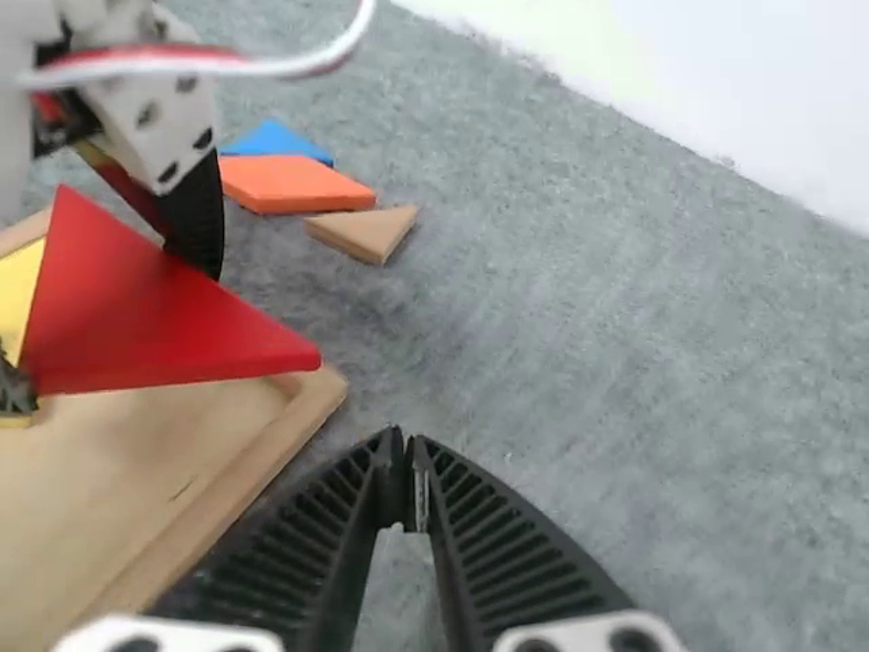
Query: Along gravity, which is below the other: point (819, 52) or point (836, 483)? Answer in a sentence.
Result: Point (836, 483) is lower.
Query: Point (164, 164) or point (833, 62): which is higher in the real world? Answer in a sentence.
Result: It's point (164, 164).
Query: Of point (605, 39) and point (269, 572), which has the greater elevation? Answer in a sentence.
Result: Point (269, 572) is higher.
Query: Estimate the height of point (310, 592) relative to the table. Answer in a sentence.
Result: Its height is 8.3cm.
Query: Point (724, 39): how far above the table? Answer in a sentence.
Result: Its height is 5.0cm.
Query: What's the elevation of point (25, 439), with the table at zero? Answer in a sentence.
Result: It's 0.0cm up.
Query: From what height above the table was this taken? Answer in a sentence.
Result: It's 17.3cm up.
